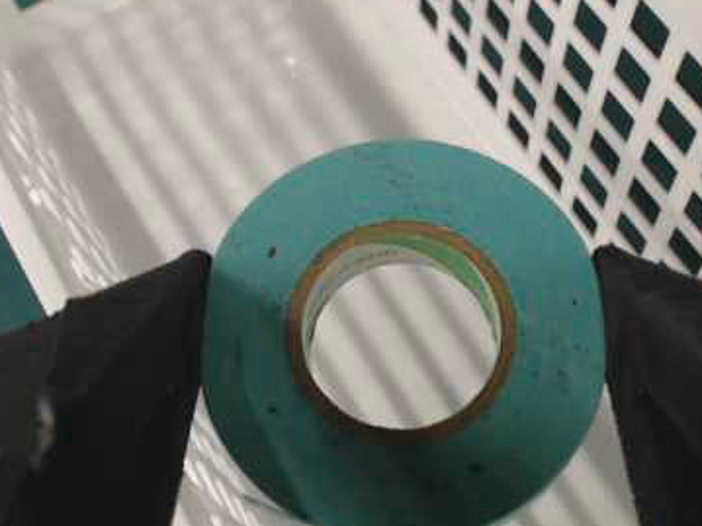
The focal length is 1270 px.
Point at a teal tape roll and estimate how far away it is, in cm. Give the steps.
Pixel: (438, 206)
Opposite edges: (204, 342), (603, 342)
Apparent size = 603 - 204 = 399 px
Actual size ≈ 4.7 cm
Distance = focal length * actual size / apparent size = 1270 * 4.7 / 399 = 15.0 cm
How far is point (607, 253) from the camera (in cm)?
15.3
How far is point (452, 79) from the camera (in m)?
0.37
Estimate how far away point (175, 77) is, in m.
0.38
